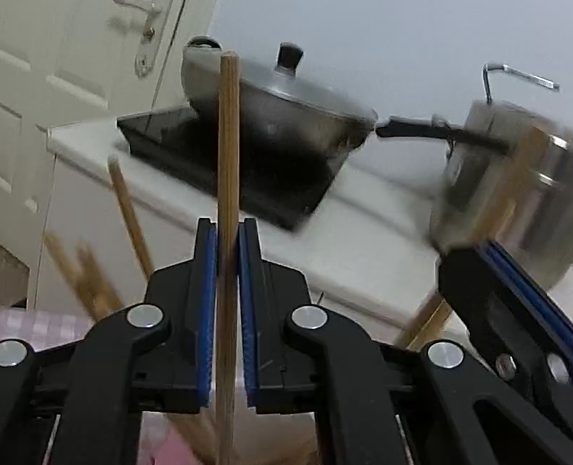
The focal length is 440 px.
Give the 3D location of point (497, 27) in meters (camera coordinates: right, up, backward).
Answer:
(0.448, 0.384, -0.755)

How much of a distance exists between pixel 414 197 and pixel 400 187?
1.71 inches

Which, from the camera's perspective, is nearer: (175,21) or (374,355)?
(374,355)

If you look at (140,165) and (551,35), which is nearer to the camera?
(140,165)

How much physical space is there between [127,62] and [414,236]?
784mm

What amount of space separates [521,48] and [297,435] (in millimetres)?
851

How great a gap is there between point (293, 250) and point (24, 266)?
1.211 metres

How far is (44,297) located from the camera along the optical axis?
604 millimetres

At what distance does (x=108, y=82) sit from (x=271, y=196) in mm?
727

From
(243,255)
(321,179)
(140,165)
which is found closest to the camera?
(243,255)

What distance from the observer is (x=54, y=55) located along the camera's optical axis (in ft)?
3.357

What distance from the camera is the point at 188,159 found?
1.730 feet

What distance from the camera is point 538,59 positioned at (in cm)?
75.6

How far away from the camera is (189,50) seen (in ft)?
1.976

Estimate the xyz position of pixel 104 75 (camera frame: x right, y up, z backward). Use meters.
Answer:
(-0.463, 0.389, -1.002)

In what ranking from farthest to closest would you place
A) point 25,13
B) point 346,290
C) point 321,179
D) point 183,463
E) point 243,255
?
1. point 25,13
2. point 321,179
3. point 346,290
4. point 183,463
5. point 243,255

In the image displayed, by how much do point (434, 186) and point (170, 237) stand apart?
2.006 feet

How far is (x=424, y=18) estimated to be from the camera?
787mm

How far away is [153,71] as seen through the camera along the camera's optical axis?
959 millimetres

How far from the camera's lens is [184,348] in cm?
7.8

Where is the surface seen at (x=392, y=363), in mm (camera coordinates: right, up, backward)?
(21, -26, -82)

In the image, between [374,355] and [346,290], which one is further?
[346,290]

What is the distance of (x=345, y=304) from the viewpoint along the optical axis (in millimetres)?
479
